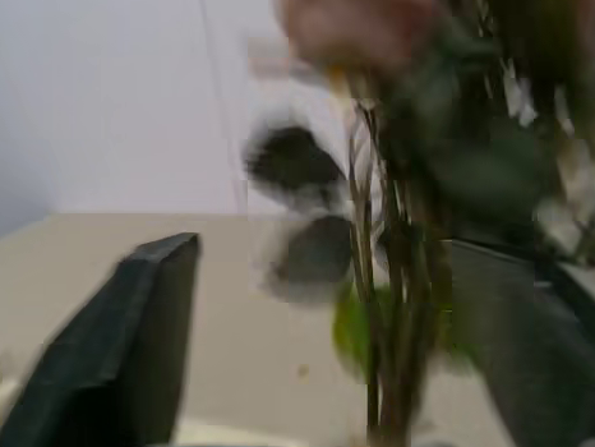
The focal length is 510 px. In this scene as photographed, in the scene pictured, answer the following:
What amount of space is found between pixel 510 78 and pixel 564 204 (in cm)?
4.9

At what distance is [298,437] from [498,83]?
286 millimetres

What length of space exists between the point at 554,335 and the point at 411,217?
5.8 cm

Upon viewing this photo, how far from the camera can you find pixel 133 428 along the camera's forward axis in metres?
0.068

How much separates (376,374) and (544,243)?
0.068m

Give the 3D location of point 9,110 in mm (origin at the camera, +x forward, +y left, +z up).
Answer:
(838, 495, 194)

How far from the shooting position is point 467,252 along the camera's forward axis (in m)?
0.099

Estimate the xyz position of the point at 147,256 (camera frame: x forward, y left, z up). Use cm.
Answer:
(8.1, 2.4, -0.5)

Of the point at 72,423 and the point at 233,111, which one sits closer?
the point at 72,423

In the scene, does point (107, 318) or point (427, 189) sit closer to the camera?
point (107, 318)

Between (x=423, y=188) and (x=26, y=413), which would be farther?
(x=423, y=188)

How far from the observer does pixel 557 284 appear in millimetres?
77

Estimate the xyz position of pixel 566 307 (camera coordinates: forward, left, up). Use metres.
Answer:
(0.073, -0.038, -0.012)

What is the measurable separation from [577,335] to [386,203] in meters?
0.060

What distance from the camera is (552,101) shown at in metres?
0.132

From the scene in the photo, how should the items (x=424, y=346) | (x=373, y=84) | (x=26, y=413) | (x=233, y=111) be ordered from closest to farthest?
(x=26, y=413) → (x=373, y=84) → (x=424, y=346) → (x=233, y=111)

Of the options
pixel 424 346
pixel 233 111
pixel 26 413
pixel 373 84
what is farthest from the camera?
pixel 233 111

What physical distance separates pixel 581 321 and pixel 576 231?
0.371ft

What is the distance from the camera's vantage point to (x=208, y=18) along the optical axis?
65.5 cm

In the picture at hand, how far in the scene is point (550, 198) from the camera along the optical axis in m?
0.143

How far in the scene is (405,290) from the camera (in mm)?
133

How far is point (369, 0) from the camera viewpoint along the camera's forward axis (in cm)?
10.8

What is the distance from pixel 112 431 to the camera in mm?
66
